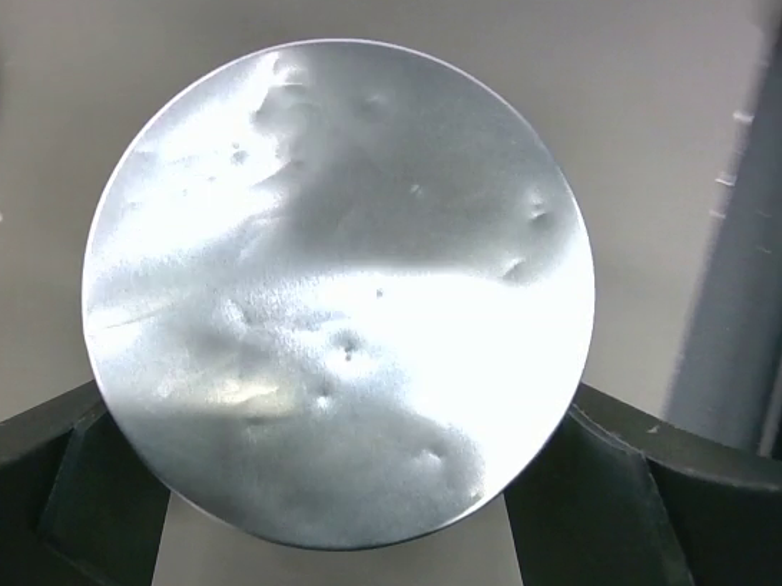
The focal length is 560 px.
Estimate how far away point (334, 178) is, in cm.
9.2
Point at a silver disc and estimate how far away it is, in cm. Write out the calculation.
Position in the image: (340, 290)
Opposite edges: (127, 435), (549, 153)
Span in the image = sqrt((549 - 127)**2 + (435 - 153)**2) = 508 px
Real span ~ 8.2 cm
Depth = focal length * real span / span in the image = 560 * 8.2 / 508 = 9.0 cm
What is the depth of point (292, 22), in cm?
16.5
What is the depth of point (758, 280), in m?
0.169
